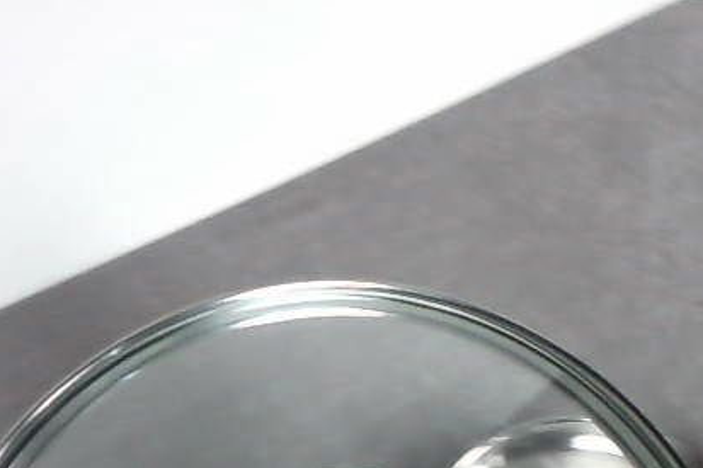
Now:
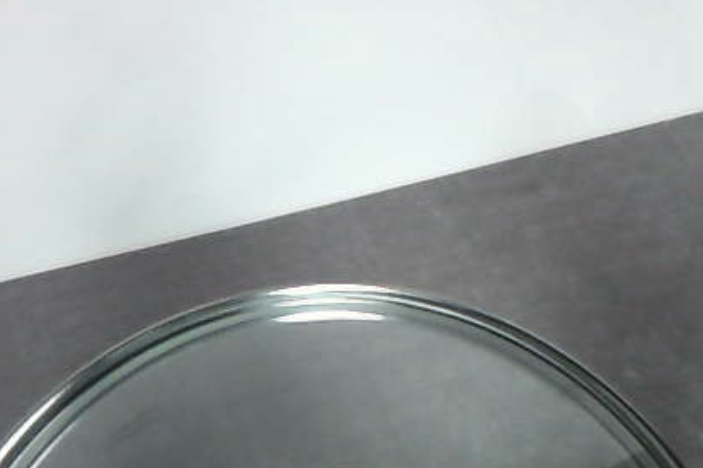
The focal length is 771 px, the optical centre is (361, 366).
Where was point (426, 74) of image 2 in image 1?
[157, 117]
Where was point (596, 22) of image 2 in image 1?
[322, 34]
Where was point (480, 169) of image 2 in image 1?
[255, 197]
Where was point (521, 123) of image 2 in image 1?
[283, 144]
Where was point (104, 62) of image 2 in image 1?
out of view
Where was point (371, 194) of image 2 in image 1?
[146, 245]
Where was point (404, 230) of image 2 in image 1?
[184, 275]
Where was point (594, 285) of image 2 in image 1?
hidden
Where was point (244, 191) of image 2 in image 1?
out of view
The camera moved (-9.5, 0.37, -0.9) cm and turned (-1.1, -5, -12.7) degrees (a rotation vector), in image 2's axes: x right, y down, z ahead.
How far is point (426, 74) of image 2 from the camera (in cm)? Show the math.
Same point in image 1: (157, 117)
Lens distortion: small
Corrected for the turn = (157, 117) rotated by (1.1, 5, 12.7) degrees = (286, 74)
Shift in x = 286 - 426 = -140 px
Pixels from centre = 286 - 361 = -75 px
Depth = (focal length · move right - pixels from centre · move ahead) / shift = (771 · (-9.5) - (-75) · (-0.9)) / (-140) = (-7324.5 - 67.5) / (-140) = -7392 / (-140) = 52.8 cm
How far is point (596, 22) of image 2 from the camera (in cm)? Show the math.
Same point in image 1: (322, 34)
Lens distortion: small
Corrected for the turn = (322, 34) rotated by (1.1, 5, 12.7) degrees = (465, 22)
Shift in x = 465 - 596 = -131 px
Pixels from centre = 465 - 361 = 104 px
Depth = (focal length · move right - pixels from centre · move ahead) / shift = (771 · (-9.5) - 104 · (-0.9)) / (-131) = (-7324.5 - (-93.6)) / (-131) = -7230.9 / (-131) = 55.2 cm
